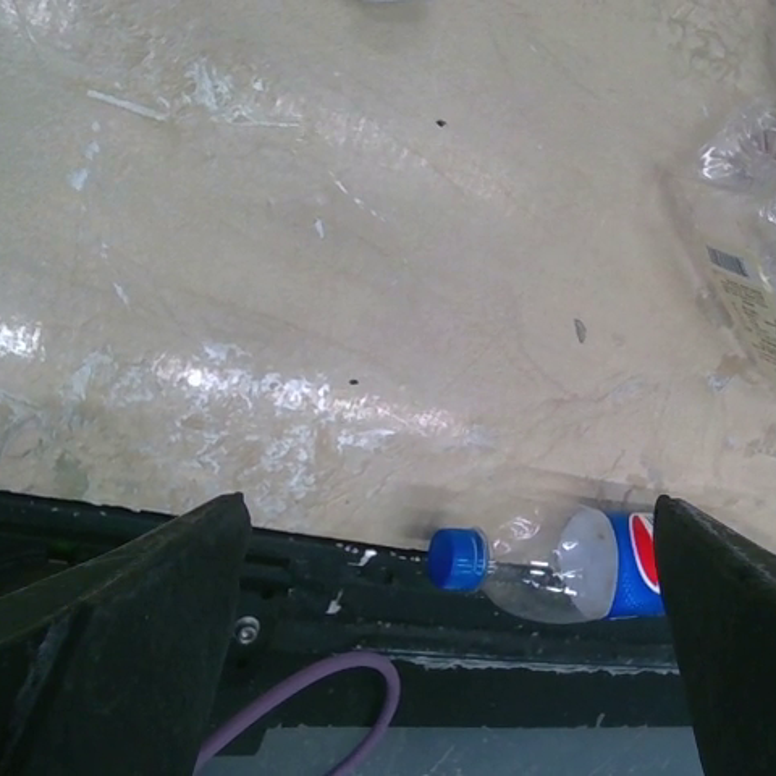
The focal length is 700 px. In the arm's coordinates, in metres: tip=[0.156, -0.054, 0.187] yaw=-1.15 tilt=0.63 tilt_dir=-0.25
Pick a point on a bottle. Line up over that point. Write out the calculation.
Bottle: pixel (565, 573)
Going straight down, the gripper lands at: (292, 313)
Gap right in the image: about 0.119 m
Gap up in the image: about -0.140 m
Image right, in the arm's axes = (cos(yaw), sin(yaw)) = (cos(-1.15), sin(-1.15)) = (0.408, -0.913)
Image up, in the arm's axes = (-sin(yaw), cos(yaw)) = (0.913, 0.408)
Move = gap right * image right + gap up * image up = 0.119 * (0.408, -0.913) + (-0.140) * (0.913, 0.408) = (-0.079, -0.166) m
Goal = tip + move = (0.156, -0.054) + (-0.079, -0.166) = (0.077, -0.220) m
Length of the move = sqrt((-0.079)^2 + (-0.166)^2) = 0.184 m
Lined up before moving (within 0.02 m)? 0.184 >= 0.02, so no
